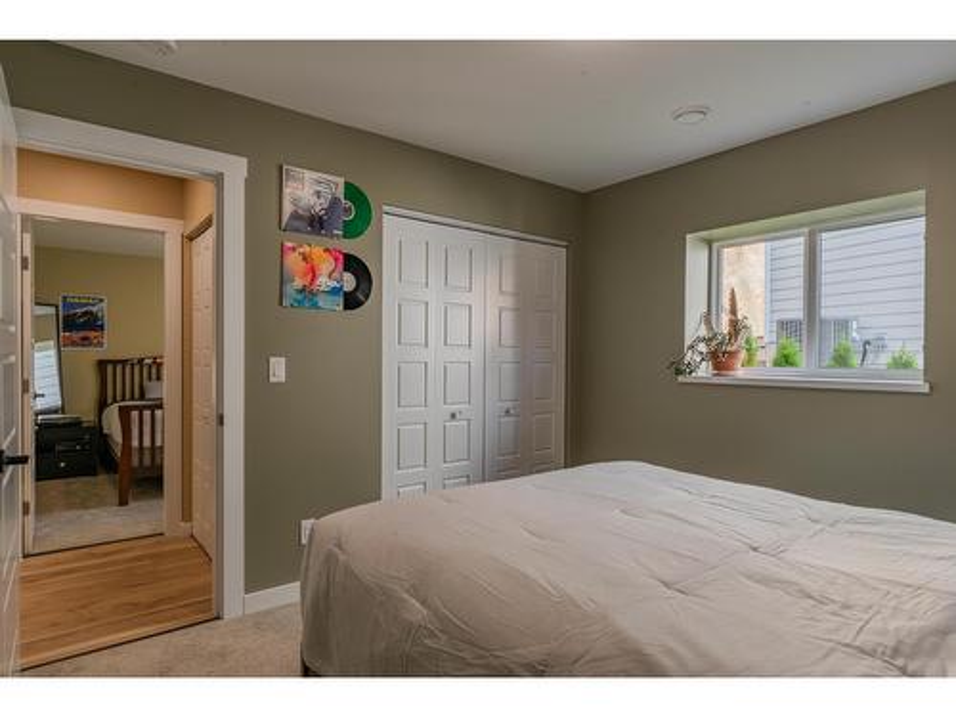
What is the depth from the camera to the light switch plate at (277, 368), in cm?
258.0
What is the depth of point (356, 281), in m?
2.825
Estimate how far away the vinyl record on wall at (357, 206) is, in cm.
281.8
